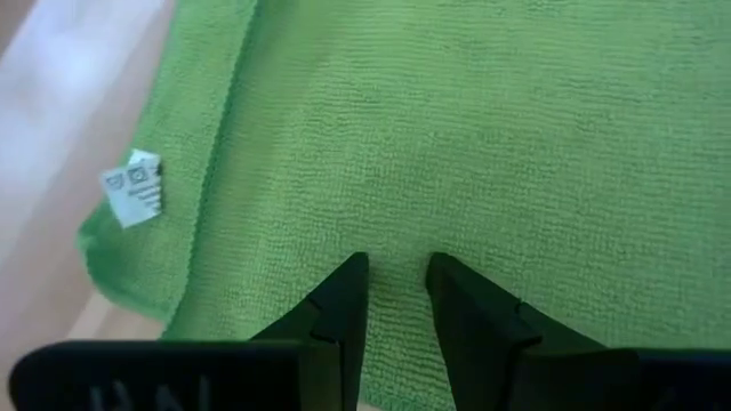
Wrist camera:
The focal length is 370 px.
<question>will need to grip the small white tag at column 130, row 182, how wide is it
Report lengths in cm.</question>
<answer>about 1.9 centimeters</answer>
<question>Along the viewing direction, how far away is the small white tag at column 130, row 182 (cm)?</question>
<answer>about 13.2 centimeters</answer>
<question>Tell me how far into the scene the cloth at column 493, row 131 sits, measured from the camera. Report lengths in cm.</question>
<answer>about 11.1 centimeters</answer>
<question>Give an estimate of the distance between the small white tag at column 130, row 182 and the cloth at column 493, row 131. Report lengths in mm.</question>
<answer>about 126 millimeters</answer>
